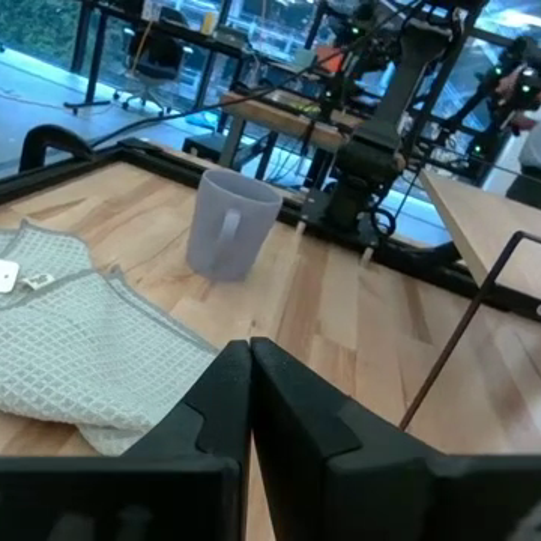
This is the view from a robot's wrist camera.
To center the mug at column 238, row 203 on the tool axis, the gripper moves 0.024 m right and 0.041 m down.
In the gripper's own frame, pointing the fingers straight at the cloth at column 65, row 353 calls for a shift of 0.098 m left and 0.099 m down.
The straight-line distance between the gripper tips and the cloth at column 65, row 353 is 0.228 m.
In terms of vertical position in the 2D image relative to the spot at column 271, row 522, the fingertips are further up.
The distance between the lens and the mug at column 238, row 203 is 0.475 m.
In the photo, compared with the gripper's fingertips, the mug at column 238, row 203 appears higher.
